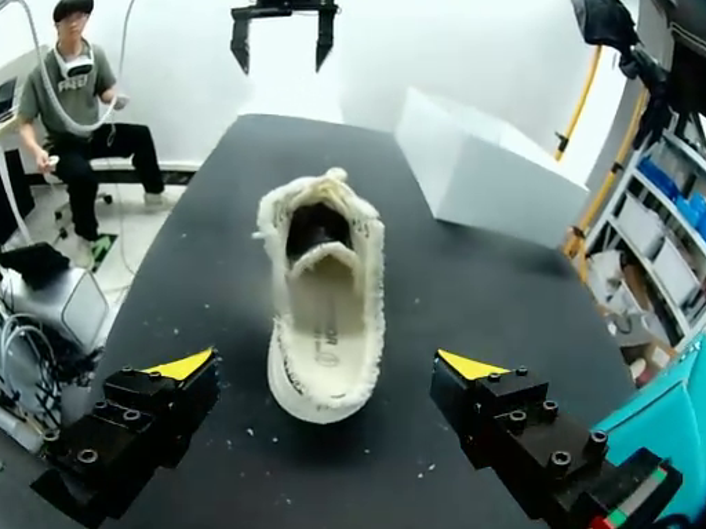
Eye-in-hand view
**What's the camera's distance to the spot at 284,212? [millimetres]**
around 211 millimeters

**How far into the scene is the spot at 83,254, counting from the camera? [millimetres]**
around 969 millimeters

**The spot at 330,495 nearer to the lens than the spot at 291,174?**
yep

